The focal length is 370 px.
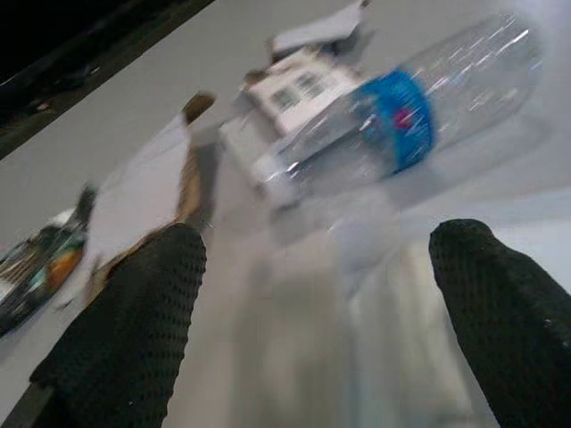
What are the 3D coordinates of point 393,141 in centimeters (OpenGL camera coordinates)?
(5.1, 3.5, -17.7)

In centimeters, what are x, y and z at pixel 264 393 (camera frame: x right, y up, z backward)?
(-1.0, -7.3, -14.6)

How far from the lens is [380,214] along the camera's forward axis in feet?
0.619

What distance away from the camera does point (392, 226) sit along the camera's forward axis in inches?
7.13

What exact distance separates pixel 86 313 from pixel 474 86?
199mm

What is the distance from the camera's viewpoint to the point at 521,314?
0.061 metres

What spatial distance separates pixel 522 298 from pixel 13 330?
280 millimetres

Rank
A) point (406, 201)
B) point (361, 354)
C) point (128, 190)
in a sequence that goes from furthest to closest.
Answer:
point (128, 190) → point (406, 201) → point (361, 354)

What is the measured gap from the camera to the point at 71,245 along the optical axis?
0.250 m

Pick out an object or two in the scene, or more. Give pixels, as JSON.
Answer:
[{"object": "clear bottle", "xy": [419, 107]}]

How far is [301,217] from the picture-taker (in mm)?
207

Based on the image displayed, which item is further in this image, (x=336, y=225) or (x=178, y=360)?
(x=336, y=225)

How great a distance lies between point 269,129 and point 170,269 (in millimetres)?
188

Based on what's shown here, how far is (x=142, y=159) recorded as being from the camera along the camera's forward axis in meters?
0.252

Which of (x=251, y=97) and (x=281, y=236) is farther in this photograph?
(x=251, y=97)

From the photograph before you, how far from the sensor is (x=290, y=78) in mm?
256

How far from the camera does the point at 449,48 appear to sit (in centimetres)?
19.2

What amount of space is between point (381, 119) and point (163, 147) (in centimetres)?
14.7
